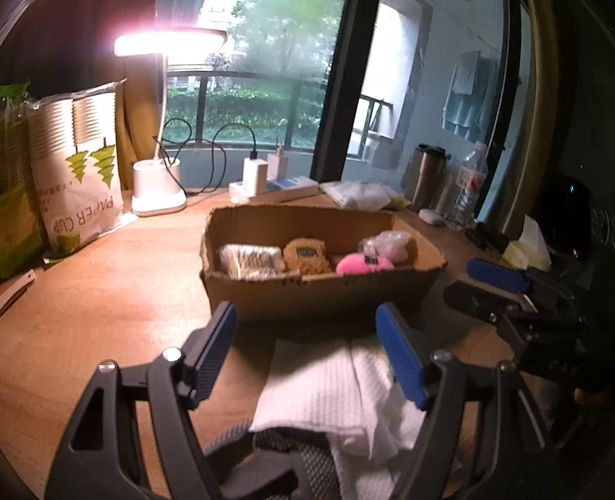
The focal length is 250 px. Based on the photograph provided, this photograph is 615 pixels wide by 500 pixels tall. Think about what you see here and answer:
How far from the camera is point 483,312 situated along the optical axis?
0.11 m

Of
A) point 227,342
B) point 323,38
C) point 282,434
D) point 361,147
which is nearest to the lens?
point 227,342

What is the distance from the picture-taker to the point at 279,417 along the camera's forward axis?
128 mm

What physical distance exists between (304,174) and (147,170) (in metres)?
0.45

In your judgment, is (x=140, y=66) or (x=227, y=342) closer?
(x=227, y=342)

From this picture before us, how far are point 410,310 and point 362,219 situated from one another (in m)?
0.14

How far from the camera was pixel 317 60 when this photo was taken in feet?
1.62

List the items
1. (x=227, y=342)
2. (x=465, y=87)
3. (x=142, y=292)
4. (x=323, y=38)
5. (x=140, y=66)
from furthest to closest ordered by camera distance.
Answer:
(x=465, y=87) > (x=323, y=38) > (x=140, y=66) > (x=142, y=292) > (x=227, y=342)

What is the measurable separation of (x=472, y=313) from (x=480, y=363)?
16.7 centimetres

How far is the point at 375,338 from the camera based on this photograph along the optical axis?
20.7cm

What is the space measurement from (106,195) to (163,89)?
0.645 feet

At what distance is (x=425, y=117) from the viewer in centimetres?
182.6

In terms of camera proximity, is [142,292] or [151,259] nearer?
[142,292]

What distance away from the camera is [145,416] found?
4.73 inches

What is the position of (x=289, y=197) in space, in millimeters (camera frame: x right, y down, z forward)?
(-36, -106, 482)

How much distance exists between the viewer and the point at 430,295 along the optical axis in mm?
308

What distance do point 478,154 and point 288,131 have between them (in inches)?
19.03

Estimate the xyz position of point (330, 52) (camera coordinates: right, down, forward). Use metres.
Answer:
(0.062, -0.521, 0.486)

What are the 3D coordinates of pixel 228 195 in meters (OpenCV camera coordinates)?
(-0.156, -0.108, 0.460)

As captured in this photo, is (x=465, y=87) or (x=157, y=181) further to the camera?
(x=465, y=87)

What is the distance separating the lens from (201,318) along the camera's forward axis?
0.22 m

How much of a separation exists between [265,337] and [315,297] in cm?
6.1

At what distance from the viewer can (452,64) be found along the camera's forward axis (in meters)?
1.35
